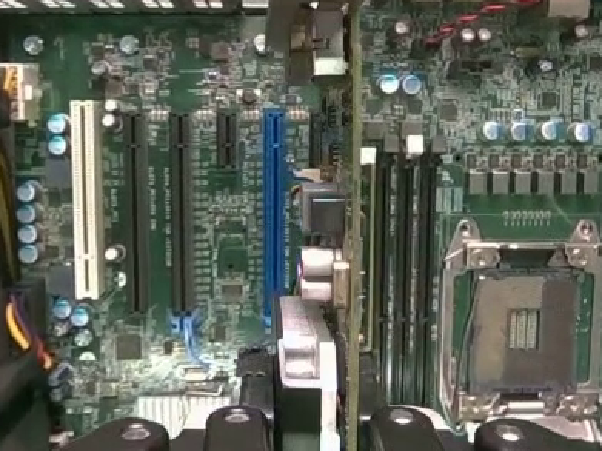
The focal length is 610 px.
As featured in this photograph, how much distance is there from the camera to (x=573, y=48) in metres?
0.272

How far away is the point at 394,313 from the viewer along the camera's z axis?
0.283 metres

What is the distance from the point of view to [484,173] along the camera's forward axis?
0.273 meters

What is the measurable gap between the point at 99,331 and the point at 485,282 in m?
0.178

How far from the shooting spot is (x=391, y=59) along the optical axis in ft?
0.877

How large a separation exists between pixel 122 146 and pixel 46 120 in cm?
3.5

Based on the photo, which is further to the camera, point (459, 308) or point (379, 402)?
point (459, 308)

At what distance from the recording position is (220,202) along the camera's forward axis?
271 millimetres

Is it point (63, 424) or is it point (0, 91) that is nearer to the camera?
point (0, 91)

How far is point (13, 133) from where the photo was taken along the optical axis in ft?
0.855

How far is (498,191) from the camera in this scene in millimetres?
273

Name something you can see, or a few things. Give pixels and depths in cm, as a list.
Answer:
- motherboard (208, 194): 27.0 cm

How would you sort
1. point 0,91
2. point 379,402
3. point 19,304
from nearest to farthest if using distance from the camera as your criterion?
1. point 379,402
2. point 0,91
3. point 19,304

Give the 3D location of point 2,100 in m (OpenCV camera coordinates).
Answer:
(-0.111, -0.046, 0.217)

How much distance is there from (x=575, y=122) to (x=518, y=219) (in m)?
0.050

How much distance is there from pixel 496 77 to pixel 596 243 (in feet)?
0.293

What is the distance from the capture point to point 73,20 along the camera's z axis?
25.5 centimetres

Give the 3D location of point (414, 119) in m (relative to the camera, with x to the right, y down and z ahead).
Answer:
(0.051, -0.048, 0.272)
